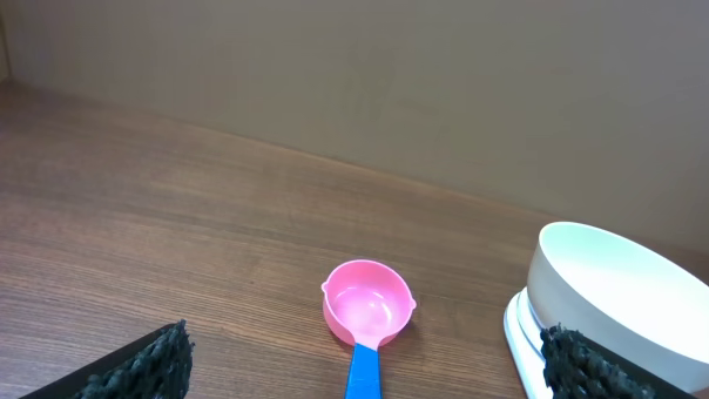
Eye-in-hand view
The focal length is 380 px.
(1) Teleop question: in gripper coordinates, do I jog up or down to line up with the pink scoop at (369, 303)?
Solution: down
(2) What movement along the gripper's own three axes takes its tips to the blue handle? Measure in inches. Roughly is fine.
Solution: left by 0 in, down by 6 in and forward by 4 in
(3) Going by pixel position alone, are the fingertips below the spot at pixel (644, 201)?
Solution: yes
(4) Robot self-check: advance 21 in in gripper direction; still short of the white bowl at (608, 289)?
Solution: no
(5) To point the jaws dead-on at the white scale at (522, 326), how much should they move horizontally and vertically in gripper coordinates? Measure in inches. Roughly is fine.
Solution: right by 5 in and down by 7 in
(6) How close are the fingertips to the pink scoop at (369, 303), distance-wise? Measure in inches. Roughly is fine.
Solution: about 10 in
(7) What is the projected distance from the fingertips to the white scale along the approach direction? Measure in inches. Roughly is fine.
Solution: about 7 in
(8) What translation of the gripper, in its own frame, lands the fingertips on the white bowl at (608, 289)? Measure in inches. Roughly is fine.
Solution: right by 9 in, down by 7 in and forward by 9 in
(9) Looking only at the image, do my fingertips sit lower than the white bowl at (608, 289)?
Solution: yes
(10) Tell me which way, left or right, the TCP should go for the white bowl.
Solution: right
